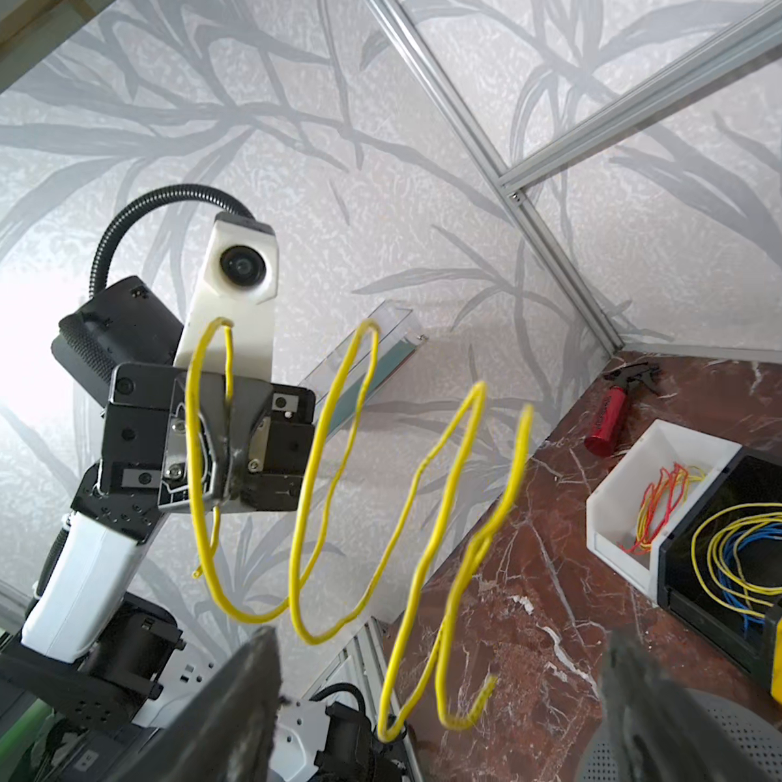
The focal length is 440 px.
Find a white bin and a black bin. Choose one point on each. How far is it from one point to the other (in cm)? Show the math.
White bin: at (670, 444), depth ≈ 58.2 cm
Black bin: at (757, 479), depth ≈ 47.3 cm
Difference across the image ≈ 4.3 cm
Depth difference = 58.2 - 47.3 = 10.9 cm
Total distance = √(difference across the image² + depth difference²) = √(4.3² + 10.9²) = 11.7 cm
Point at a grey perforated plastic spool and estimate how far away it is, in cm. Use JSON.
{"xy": [753, 734], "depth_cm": 32.6}
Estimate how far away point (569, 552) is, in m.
0.644
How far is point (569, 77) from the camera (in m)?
0.587
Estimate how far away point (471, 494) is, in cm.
91.2
